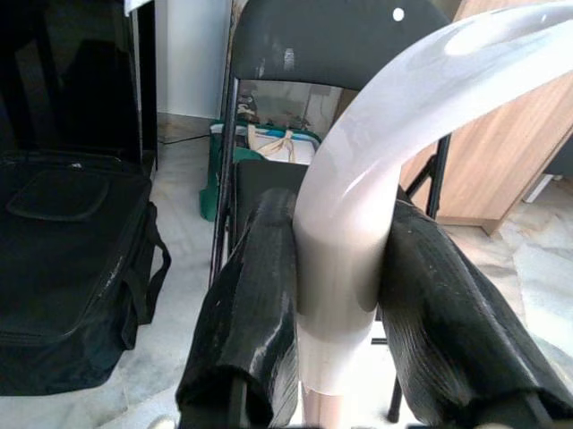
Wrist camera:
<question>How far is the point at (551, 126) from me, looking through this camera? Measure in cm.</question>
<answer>Approximately 110.3 cm.</answer>
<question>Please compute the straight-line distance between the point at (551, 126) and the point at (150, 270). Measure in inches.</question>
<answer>~48.1 in</answer>
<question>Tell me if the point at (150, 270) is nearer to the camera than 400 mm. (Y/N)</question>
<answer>N</answer>
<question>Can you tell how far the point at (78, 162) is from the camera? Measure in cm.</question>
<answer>The point at (78, 162) sits about 88.9 cm away.</answer>
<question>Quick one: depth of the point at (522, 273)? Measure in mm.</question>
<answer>Depth: 1251 mm.</answer>
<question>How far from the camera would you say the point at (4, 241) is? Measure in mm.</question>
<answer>Depth: 658 mm.</answer>
